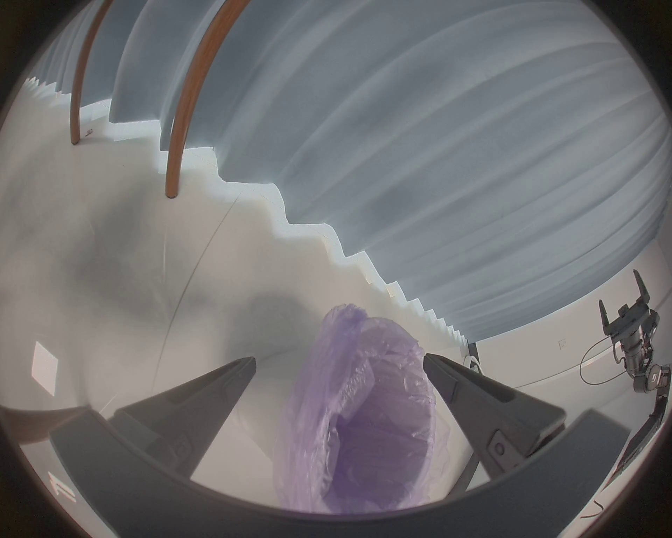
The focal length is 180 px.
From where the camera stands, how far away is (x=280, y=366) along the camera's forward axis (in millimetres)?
331

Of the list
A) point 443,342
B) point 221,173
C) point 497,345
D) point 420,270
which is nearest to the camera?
point 221,173

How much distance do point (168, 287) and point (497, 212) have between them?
0.804m

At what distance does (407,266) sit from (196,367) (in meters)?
0.668

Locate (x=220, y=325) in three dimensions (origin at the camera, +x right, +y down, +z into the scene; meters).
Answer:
(-0.208, 0.099, 0.285)

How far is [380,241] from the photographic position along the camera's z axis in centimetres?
61.4

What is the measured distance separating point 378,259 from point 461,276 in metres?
0.357

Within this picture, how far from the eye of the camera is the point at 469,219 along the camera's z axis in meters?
0.459

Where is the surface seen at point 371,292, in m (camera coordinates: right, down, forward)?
(0.137, 0.088, 0.698)

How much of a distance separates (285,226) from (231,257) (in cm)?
19.5

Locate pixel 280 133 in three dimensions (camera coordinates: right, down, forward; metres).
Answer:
(-0.112, -0.273, 0.301)

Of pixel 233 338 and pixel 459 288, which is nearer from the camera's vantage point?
pixel 233 338

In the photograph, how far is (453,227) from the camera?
49.4 cm

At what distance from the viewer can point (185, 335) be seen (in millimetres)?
235

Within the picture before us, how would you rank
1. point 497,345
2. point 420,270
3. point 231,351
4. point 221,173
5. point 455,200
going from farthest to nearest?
1. point 497,345
2. point 420,270
3. point 455,200
4. point 221,173
5. point 231,351

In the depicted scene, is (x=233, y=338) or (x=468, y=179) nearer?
(x=233, y=338)

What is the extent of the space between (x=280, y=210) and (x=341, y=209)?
18.0 cm

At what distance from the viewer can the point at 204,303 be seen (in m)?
0.277

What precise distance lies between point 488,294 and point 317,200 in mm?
917

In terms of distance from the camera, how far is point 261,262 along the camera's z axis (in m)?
0.403

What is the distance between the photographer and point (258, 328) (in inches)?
13.25

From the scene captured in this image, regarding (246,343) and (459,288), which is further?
(459,288)

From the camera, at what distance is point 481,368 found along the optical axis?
1.398m
